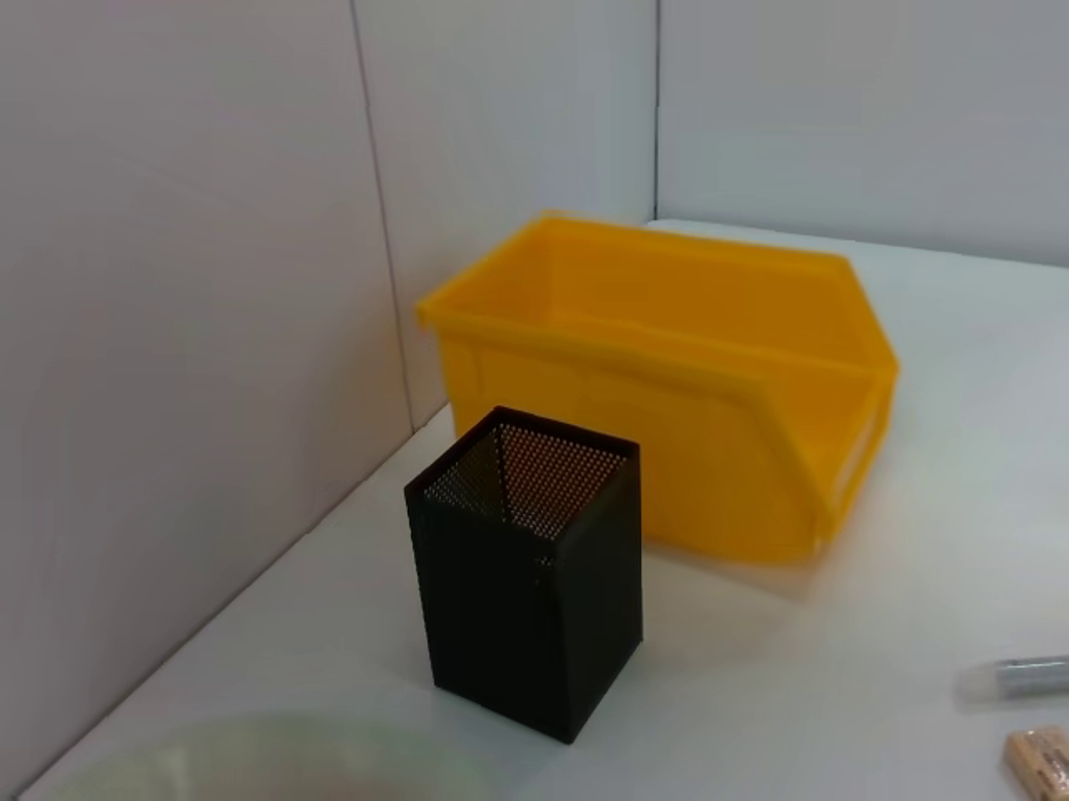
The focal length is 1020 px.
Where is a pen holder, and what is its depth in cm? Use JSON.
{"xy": [531, 569], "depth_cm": 38.4}
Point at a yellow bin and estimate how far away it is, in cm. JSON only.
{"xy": [668, 392], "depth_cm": 47.3}
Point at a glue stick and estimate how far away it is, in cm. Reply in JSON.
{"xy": [1019, 676], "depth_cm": 43.3}
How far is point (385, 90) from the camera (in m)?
0.551
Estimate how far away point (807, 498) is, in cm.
46.0
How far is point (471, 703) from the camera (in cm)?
45.3
